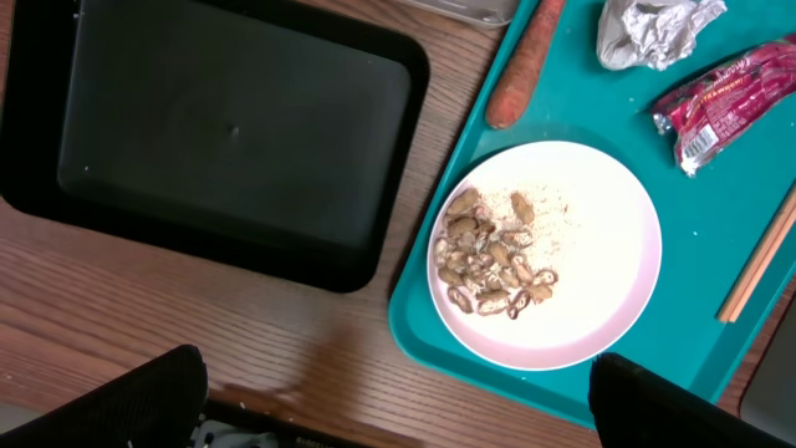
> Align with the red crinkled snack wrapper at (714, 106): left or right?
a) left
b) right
b)
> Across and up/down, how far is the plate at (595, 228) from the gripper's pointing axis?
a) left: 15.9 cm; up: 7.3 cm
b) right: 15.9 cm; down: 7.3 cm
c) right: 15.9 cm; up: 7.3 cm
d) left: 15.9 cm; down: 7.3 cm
b)
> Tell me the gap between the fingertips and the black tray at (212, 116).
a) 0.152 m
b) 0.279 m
b)
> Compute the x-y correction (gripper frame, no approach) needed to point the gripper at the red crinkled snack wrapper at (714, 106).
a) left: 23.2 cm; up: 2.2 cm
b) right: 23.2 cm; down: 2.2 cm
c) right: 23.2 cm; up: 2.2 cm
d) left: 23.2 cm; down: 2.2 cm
c)
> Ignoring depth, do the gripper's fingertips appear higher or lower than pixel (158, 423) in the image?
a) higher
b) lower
a)
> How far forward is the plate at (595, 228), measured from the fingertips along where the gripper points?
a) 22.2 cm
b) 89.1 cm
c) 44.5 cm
a)
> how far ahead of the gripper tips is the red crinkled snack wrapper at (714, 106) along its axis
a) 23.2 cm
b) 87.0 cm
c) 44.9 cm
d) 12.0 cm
a)
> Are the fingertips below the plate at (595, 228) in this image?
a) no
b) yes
b)
